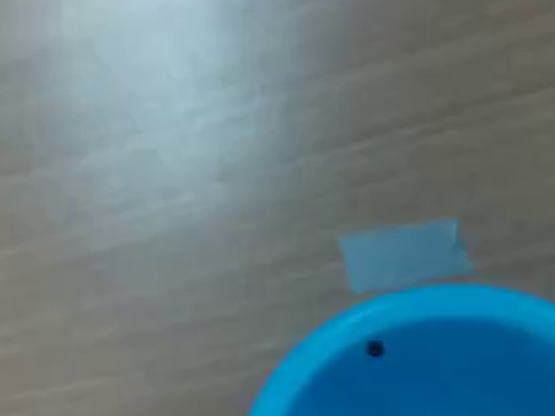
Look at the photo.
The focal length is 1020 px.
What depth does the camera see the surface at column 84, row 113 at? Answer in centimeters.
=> roughly 31.0 cm
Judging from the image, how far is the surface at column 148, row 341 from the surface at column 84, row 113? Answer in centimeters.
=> roughly 7.2 cm
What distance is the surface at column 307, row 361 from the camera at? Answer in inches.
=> roughly 8.8 in
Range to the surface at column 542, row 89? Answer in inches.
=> roughly 11.8 in
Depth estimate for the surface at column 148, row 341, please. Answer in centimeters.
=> roughly 30.6 cm
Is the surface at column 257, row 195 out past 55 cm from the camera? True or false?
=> false
